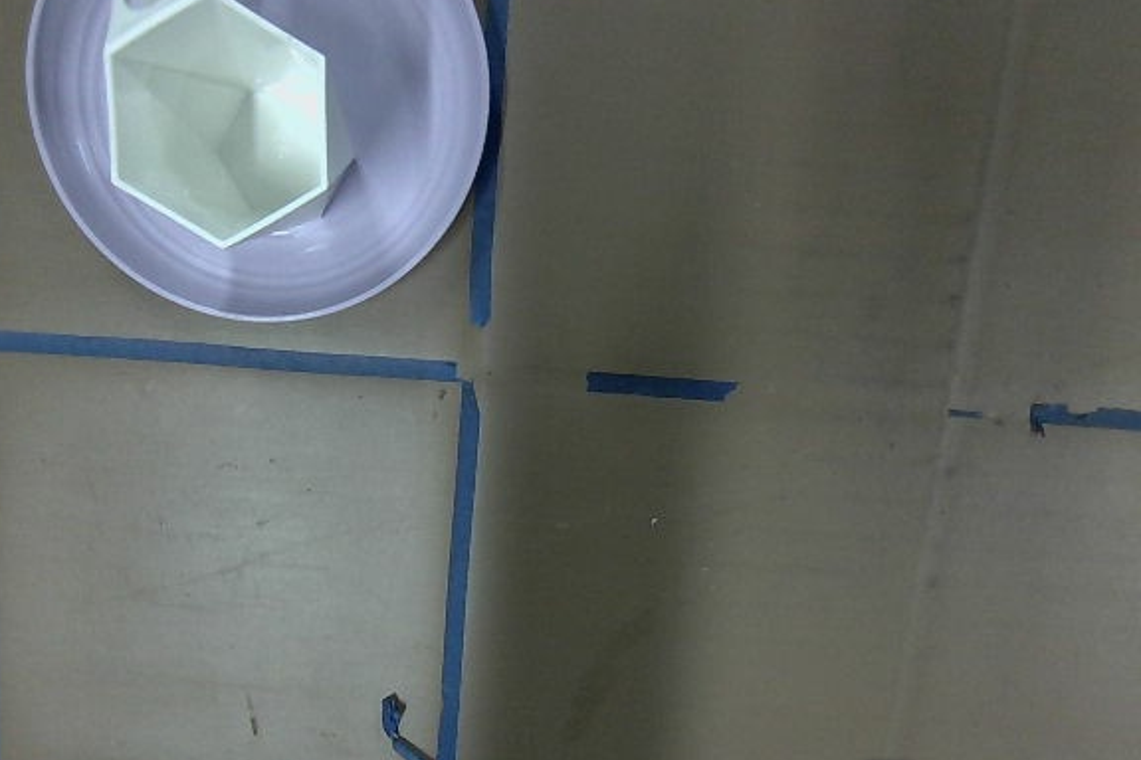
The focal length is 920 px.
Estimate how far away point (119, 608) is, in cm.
46.8
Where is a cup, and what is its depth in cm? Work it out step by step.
Position in the image: (222, 121)
Opposite edges: (109, 113), (326, 98)
Size in pixels = sqrt((326 - 109)**2 + (113 - 98)**2) = 218 px
Actual size ~ 9.2 cm
Distance = focal length * actual size / size in pixels = 920 * 9.2 / 218 = 38.8 cm
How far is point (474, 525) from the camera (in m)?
0.463
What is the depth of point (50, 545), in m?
0.460
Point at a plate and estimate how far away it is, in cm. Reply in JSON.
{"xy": [407, 185], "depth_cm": 42.1}
